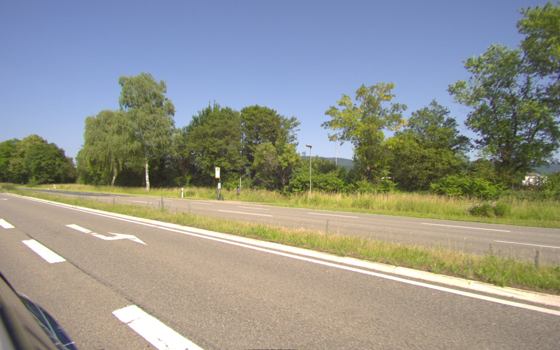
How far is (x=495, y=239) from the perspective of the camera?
28.1 ft

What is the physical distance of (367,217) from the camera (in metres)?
16.2

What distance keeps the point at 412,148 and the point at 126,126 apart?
122ft

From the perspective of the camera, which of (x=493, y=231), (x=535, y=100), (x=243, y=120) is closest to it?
(x=493, y=231)

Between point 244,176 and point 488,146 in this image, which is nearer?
point 488,146

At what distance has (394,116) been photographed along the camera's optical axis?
3006 centimetres

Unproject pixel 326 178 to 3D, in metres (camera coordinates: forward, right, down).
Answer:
(33.99, 5.93, 0.45)

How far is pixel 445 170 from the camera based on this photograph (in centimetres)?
2792

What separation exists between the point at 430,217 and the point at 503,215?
3.39 metres

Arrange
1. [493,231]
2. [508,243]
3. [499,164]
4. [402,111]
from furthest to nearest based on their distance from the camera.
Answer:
1. [402,111]
2. [499,164]
3. [493,231]
4. [508,243]

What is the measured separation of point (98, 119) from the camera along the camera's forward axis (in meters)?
52.5

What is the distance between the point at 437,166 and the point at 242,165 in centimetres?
2453

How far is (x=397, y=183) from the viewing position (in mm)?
31405

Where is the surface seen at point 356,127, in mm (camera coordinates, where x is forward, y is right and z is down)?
(31387, 8755, -4826)

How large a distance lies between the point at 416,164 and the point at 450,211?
11.7 m

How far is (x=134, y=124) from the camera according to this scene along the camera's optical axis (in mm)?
43270

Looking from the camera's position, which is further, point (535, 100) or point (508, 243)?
point (535, 100)

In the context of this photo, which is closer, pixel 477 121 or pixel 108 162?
pixel 477 121

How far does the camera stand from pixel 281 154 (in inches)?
1447

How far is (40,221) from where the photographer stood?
11.2 m

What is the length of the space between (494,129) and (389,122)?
31.4 ft

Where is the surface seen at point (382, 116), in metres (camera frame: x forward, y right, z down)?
(33.54, 12.27, -6.48)

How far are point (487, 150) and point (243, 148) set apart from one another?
32379 millimetres
